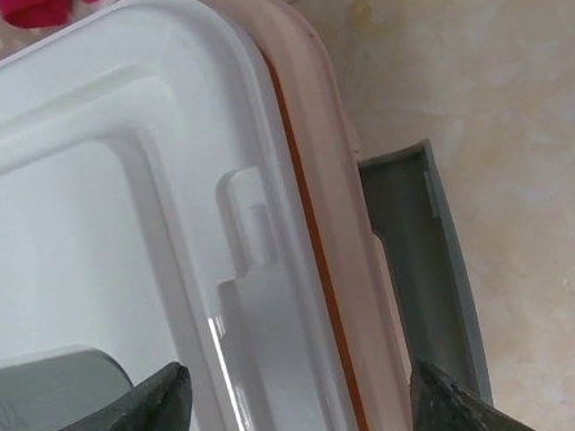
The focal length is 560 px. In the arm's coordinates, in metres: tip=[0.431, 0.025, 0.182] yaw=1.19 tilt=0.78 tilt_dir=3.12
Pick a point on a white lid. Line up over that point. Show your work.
White lid: at (61, 214)
Where the gripper would land: (309, 367)
Gap right in the picture ~ -0.075 m
Gap up in the picture ~ 0.041 m
Picture right, in the arm's axes = (cos(yaw), sin(yaw)) = (cos(1.19), sin(1.19)) = (0.372, 0.928)
Picture up, in the arm's axes = (-sin(yaw), cos(yaw)) = (-0.928, 0.372)
Move = gap right * picture right + gap up * picture up = -0.075 * (0.372, 0.928) + 0.041 * (-0.928, 0.372) = (-0.066, -0.054) m
New position = tip + move = (0.431, 0.025) + (-0.066, -0.054) = (0.365, -0.029) m
Length of the move = sqrt((-0.066)**2 + (-0.054)**2) = 0.085 m
Already lined up (within 0.02 m)? 0.085 >= 0.02, so no
